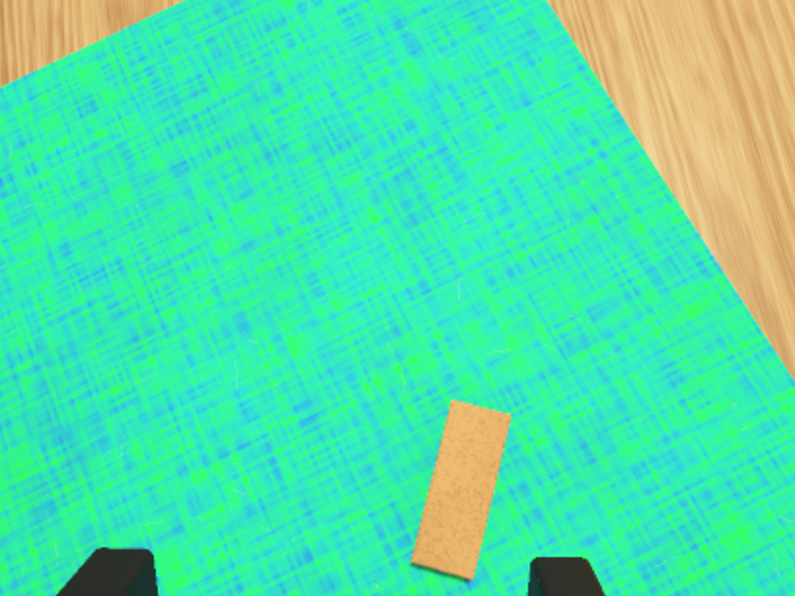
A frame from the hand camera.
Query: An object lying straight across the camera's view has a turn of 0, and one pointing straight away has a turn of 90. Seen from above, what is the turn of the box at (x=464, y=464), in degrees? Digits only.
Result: 75
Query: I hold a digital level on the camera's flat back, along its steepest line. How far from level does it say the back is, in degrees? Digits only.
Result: 17
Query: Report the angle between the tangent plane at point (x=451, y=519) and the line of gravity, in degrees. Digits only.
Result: 90
